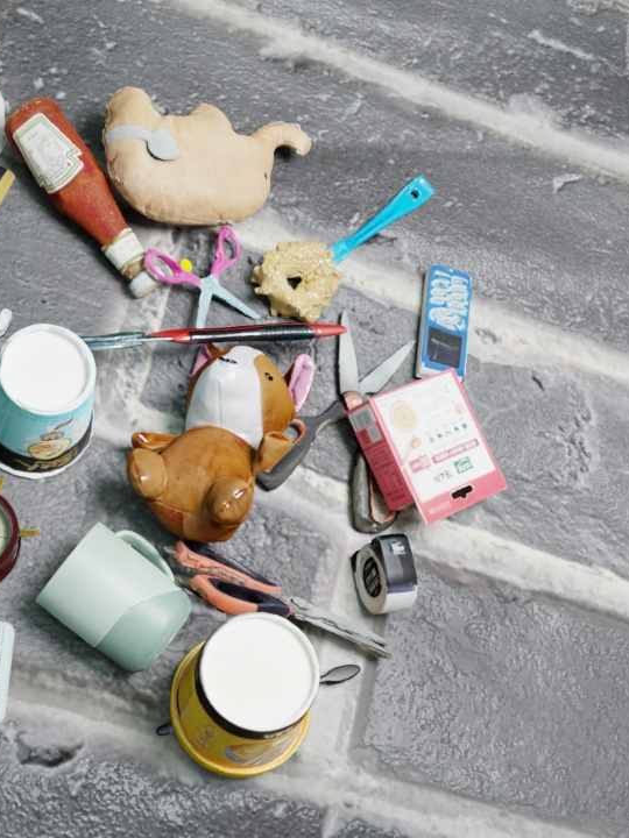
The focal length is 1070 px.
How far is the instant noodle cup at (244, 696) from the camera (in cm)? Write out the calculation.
Opposite edges: (246, 613), (246, 777)
Actual size parallel to the image plane ≈ 13.1 cm
Size in the image = 777 - 613 = 164 px
Depth = focal length · actual size / size in the image = 1070 · 13.1 / 164 = 85.5 cm
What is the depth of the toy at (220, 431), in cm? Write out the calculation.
Opposite edges: (305, 354), (182, 539)
Actual size parallel to the image plane ≈ 19.4 cm
Size in the image = √((305 - 182)² + (539 - 354)²) = 222 px
Depth = focal length · actual size / size in the image = 1070 · 19.4 / 222 = 93.5 cm
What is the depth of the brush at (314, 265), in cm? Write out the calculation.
Opposite edges: (419, 175), (286, 317)
Actual size parallel to the image plane ≈ 19.7 cm
Size in the image = √((419 - 286)² + (317 - 175)²) = 195 px
Depth = focal length · actual size / size in the image = 1070 · 19.7 / 195 = 108.1 cm
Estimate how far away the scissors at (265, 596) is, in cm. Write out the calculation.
Opposite edges: (171, 546), (381, 658)
Actual size parallel to the image plane ≈ 20.4 cm
Size in the image = √((381 - 171)² + (658 - 546)²) = 238 px
Depth = focal length · actual size / size in the image = 1070 · 20.4 / 238 = 91.7 cm
